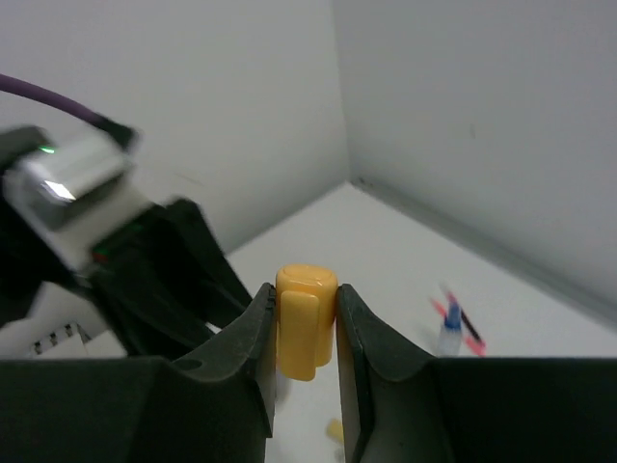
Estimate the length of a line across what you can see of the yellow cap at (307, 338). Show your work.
True span ≈ 4.4 cm
Edges: (307, 265), (307, 380)
Span in pixels = 380 − 265 = 115 px
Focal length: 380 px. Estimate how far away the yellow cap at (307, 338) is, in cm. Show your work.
Depth = focal length × true span ÷ span in pixels = 380 × 4.4 ÷ 115 = 14.5 cm
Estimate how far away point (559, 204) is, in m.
0.63
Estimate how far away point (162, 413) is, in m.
0.04
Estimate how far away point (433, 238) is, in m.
0.79
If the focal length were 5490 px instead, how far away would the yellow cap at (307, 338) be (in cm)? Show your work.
Depth = focal length × true span ÷ span in pixels = 5490 × 4.4 ÷ 115 = 210.1 cm
